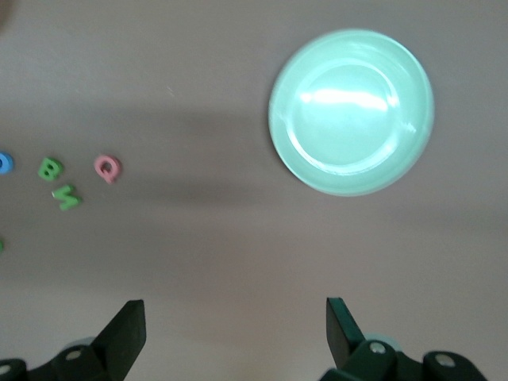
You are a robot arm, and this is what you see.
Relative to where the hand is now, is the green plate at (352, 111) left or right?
right
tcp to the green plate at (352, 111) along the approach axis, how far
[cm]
roughly 24.7 cm
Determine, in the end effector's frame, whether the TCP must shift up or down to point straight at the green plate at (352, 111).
up
